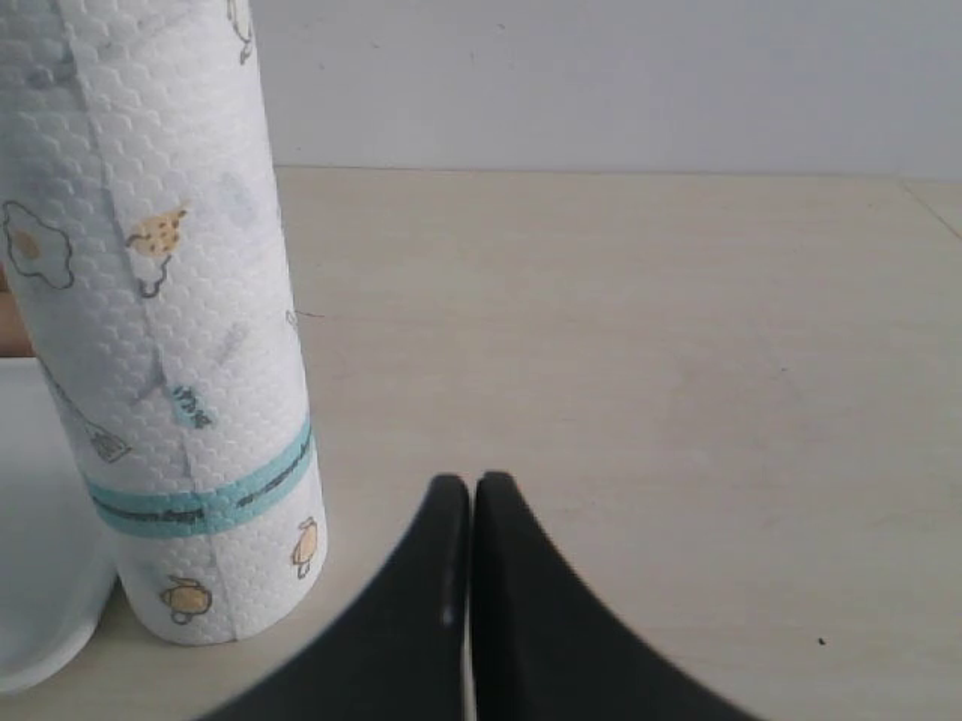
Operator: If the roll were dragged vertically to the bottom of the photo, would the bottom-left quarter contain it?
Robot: yes
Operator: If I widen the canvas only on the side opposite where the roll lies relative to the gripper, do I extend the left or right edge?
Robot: right
